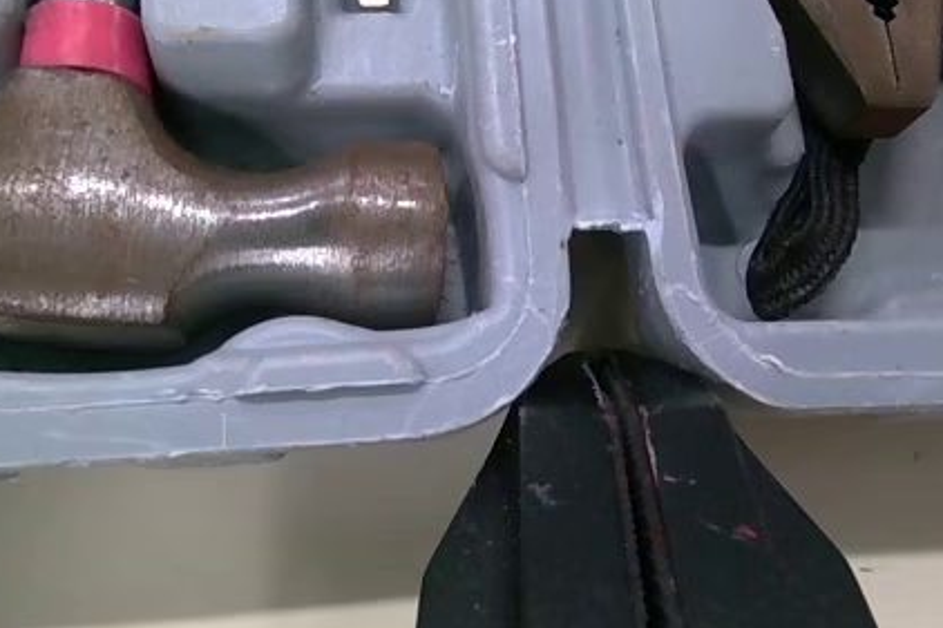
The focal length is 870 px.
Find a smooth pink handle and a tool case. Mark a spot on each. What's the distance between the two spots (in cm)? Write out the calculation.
Smooth pink handle: at (86, 34), depth ≈ 8.9 cm
Tool case: at (582, 41), depth ≈ 9.1 cm
Difference in the image plane ≈ 5.1 cm
Depth difference = 9.1 - 8.9 = 0.2 cm
Distance = √(difference in the image plane² + depth difference²) = √(5.1² + 0.2²) = 5.1 cm
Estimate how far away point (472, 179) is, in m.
0.09
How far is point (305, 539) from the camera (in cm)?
9.3
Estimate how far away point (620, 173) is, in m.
0.09
